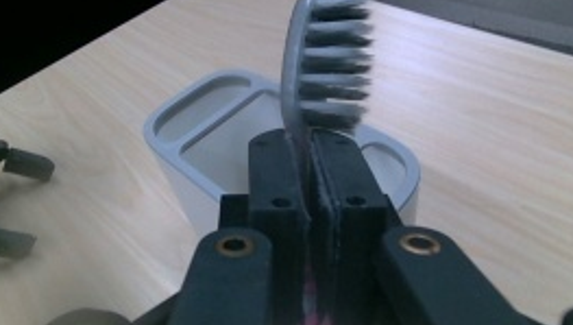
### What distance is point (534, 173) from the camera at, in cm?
34.3 cm

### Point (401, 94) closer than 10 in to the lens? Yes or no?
no

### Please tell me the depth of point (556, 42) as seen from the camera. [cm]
146.4 cm

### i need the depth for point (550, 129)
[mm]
368 mm

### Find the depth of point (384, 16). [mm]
520 mm

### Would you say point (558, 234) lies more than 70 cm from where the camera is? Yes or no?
no

